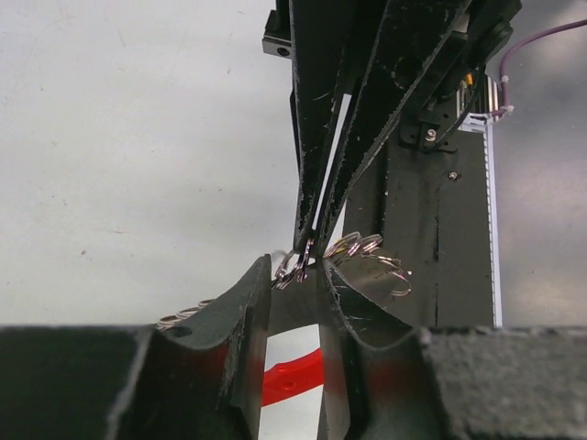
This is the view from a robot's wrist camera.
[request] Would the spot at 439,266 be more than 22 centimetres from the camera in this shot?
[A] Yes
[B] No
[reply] [A]
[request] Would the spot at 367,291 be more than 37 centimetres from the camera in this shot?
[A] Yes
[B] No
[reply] [B]
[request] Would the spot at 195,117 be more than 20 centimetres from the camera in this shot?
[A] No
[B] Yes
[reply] [B]
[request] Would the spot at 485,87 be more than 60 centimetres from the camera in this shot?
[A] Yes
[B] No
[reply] [B]
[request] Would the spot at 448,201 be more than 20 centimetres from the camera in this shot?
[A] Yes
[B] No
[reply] [A]
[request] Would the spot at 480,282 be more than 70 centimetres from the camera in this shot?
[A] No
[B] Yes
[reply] [A]
